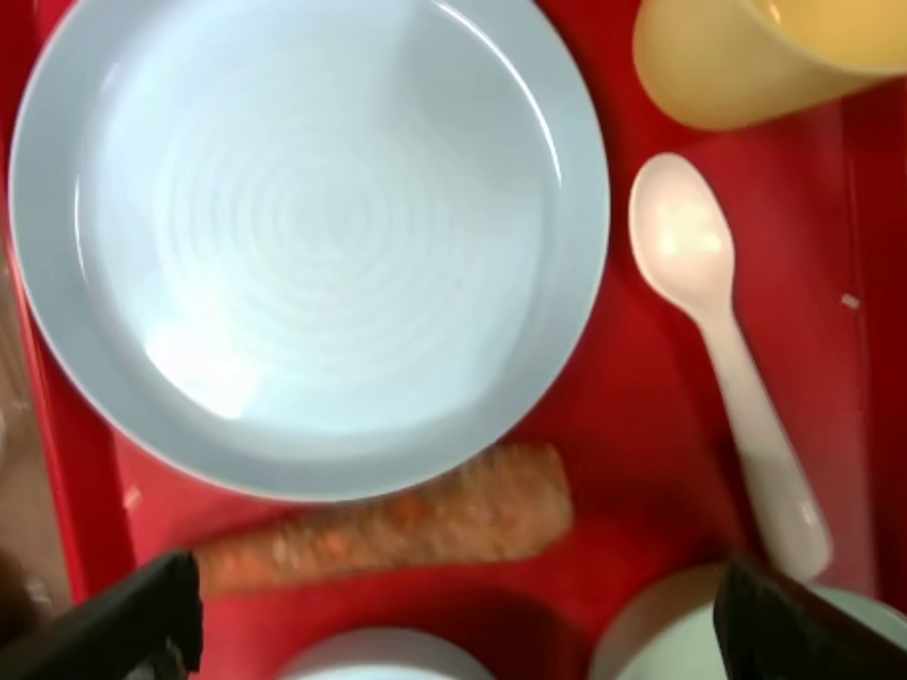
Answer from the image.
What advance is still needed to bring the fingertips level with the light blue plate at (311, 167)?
15.0 centimetres
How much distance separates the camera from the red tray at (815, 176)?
22.4 centimetres
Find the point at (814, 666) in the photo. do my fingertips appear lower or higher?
higher
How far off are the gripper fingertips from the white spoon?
16.0 centimetres
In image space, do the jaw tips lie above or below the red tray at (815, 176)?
below
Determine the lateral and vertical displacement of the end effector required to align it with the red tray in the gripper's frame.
12.3 centimetres right / 3.1 centimetres up
